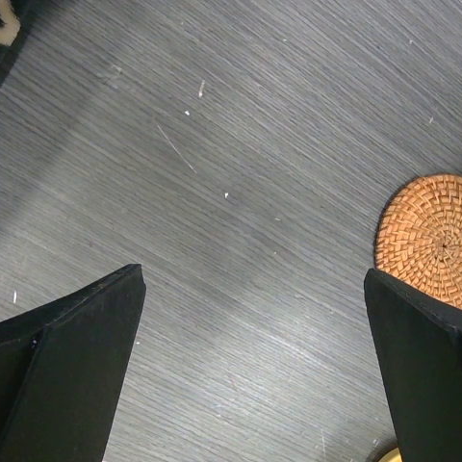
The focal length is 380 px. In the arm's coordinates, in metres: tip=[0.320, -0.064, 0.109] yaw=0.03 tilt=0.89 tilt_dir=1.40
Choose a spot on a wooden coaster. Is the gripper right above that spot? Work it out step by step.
Wooden coaster: pixel (442, 236)
Going straight down, the gripper lands at: (219, 255)
Gap right in the picture ≈ 0.156 m
Gap up in the picture ≈ 0.013 m
Picture right, in the arm's axes = (cos(yaw), sin(yaw)) = (cos(0.03), sin(0.03)) = (1.000, 0.030)
Picture up, in the arm's axes = (-sin(yaw), cos(yaw)) = (-0.030, 1.000)
Move = gap right × picture right + gap up × picture up = 0.156 × (1.000, 0.030) + 0.013 × (-0.030, 1.000) = (0.156, 0.018) m
Goal = tip + move = (0.320, -0.064) + (0.156, 0.018) = (0.476, -0.046) m
Distance to move = √(0.156² + 0.018²) = 0.157 m
Lined up (within 0.02 m)? 0.157 ≥ 0.02, so no
